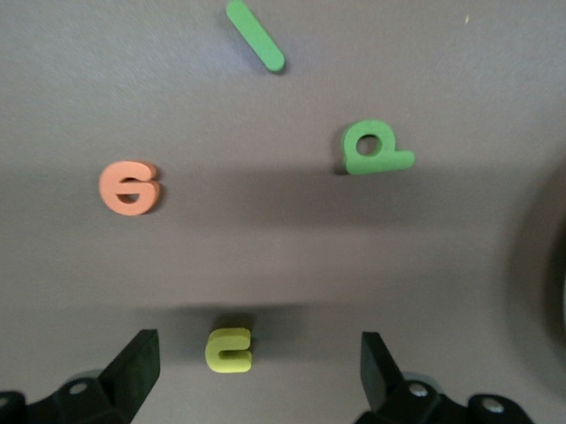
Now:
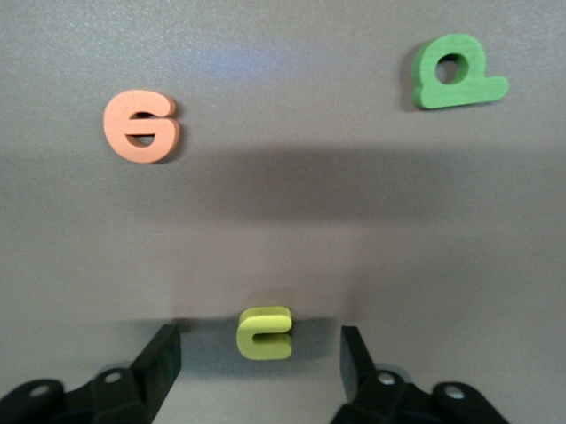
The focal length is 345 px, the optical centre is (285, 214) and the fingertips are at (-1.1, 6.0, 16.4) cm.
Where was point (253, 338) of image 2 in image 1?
[219, 354]
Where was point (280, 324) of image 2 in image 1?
[241, 343]
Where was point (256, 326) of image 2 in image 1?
[221, 344]
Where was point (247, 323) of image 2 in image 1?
[214, 341]
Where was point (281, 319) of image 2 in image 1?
[241, 339]
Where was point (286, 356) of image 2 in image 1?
[247, 370]
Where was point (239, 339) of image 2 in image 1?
[207, 353]
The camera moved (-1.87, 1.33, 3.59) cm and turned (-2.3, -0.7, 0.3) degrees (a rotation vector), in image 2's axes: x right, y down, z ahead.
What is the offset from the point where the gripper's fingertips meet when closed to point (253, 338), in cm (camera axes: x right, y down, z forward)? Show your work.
Match in image 1: (219, 354)
Lens distortion: small
Corrected for the turn = (219, 354) rotated by (2.3, 0.7, -0.3) degrees = (225, 338)
Parallax in x = 225 - 253 = -28 px
Pixels from centre = 225 - 285 = -60 px
Depth = (focal length × move right - pixels from centre × move ahead) / parallax = (345 × (-1.87) - (-60) × 3.59) / (-28) = (-645.15 - (-215.4)) / (-28) = -429.75 / (-28) = 15.3 cm
Right of the camera = (x - centre x) × depth / focal length = (253 - 285) × 15.3 / 345 = -1.4 cm
Down from the camera = (y - centre y) × depth / focal length = (338 - 214) × 15.3 / 345 = 5.5 cm
From the fingertips = (right, down, depth) - fingertips = (-1.4, 5.5, 15.3) - (-1.1, 6.0, 16.4) = (-0.3, -0.5, -1.1) cm
Is that point where the fingertips would close? yes
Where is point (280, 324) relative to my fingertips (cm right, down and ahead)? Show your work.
Match in image 1: (241, 343)
Lens distortion: small
Corrected for the turn = (241, 343) rotated by (2.3, 0.7, -0.3) degrees = (246, 327)
Parallax in x = 246 - 280 = -34 px
Pixels from centre = 246 - 285 = -39 px
Depth = (focal length × move right - pixels from centre × move ahead) / parallax = (345 × (-1.87) - (-39) × 3.59) / (-34) = (-645.15 - (-140.01)) / (-34) = -505.14 / (-34) = 14.9 cm
Right of the camera = (x - centre x) × depth / focal length = (280 - 285) × 14.9 / 345 = -0.2 cm
Down from the camera = (y - centre y) × depth / focal length = (324 - 214) × 14.9 / 345 = 4.8 cm
From the fingertips = (right, down, depth) - fingertips = (-0.2, 4.8, 14.9) - (-1.1, 6.0, 16.4) = (0.9, -1.2, -1.5) cm
Is that point where the fingertips would close? maybe
